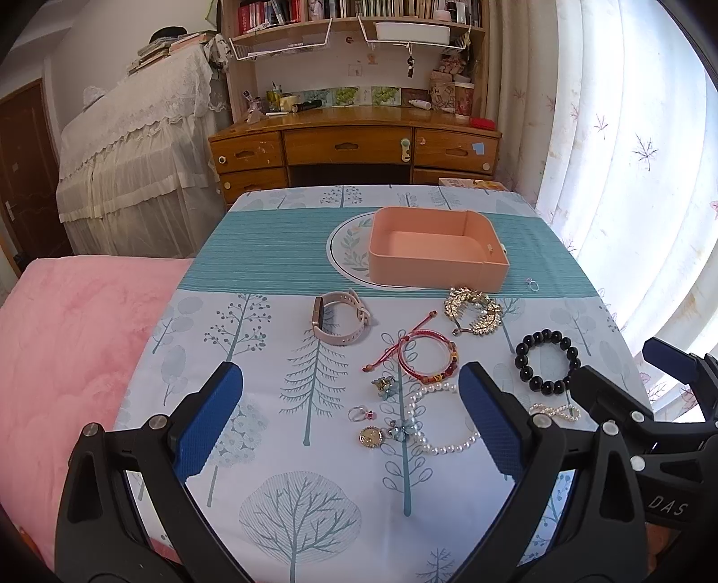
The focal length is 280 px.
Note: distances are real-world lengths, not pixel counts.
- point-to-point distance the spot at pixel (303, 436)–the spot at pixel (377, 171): 97.1 centimeters
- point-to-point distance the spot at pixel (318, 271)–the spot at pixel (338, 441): 22.4 centimeters
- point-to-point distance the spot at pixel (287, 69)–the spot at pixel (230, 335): 148.4 centimeters
